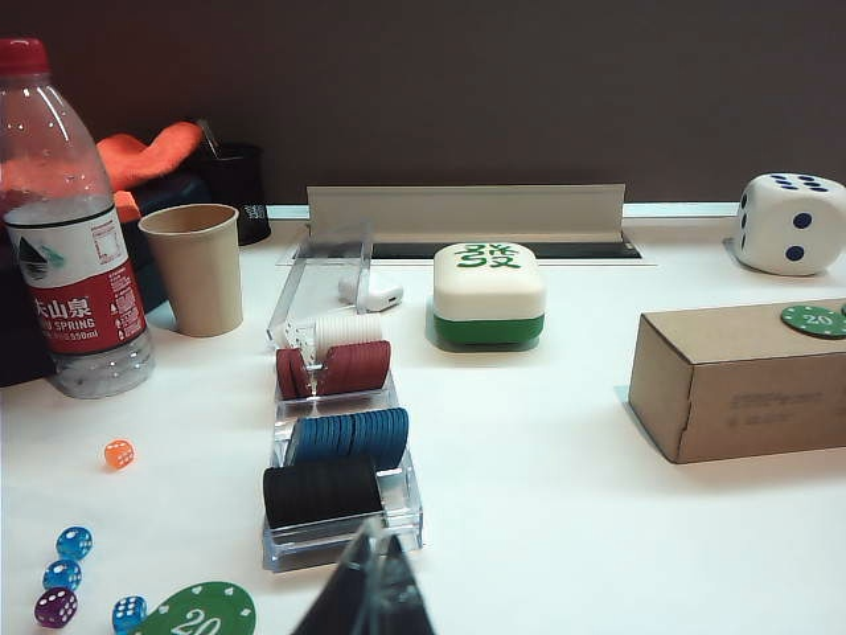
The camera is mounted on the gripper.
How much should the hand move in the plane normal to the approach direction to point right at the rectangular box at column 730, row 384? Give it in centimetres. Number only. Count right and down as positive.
(17, 11)
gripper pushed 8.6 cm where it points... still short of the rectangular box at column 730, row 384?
Yes.
